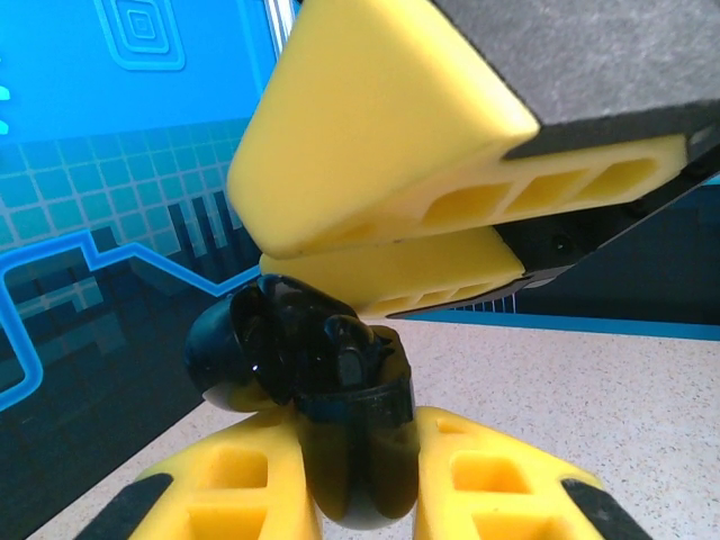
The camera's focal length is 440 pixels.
the surface at (52, 433) vs the surface at (501, 239), which is further away -> The surface at (52, 433)
The surface at (52, 433) is how far from the surface at (484, 417) (inches)? -> 20 inches
Does the surface at (552, 469) or the surface at (484, 417) sit farther from the camera? -> The surface at (484, 417)
How much distance separates the camera from the surface at (336, 428) (inches)? -> 3 inches
How much is the distance from the surface at (501, 239) to the surface at (468, 48) (inches)? -> 3 inches
What distance is there between the surface at (552, 469) and the surface at (109, 215) (inches)? -> 24 inches
Give me the depth of the surface at (109, 215). I need it in inches. -> 22 inches
the depth at the surface at (468, 48) (inches)? -> 2 inches
